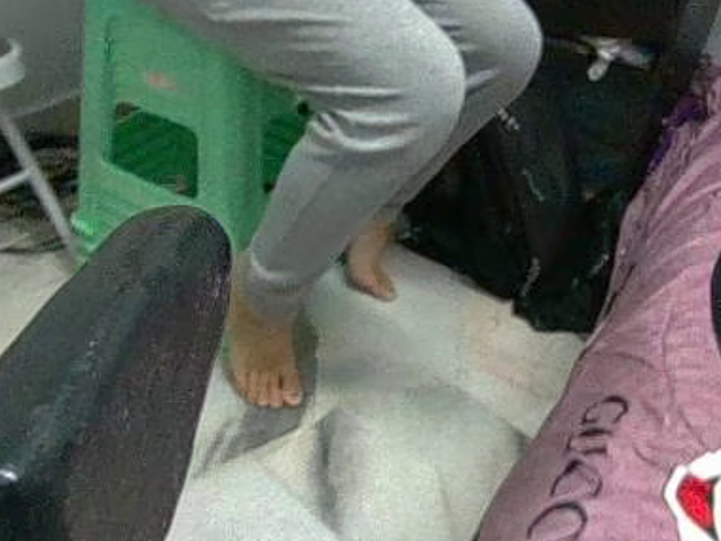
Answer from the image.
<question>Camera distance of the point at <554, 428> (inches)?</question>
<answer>about 25.7 inches</answer>
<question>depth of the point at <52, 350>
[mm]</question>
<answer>about 70 millimetres</answer>
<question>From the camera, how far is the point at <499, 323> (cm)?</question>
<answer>about 127.8 centimetres</answer>
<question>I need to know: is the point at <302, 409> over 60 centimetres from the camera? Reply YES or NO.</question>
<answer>YES</answer>
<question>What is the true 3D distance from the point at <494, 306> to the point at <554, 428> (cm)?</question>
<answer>about 66.1 centimetres</answer>
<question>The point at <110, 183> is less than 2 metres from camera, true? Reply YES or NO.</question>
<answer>YES</answer>
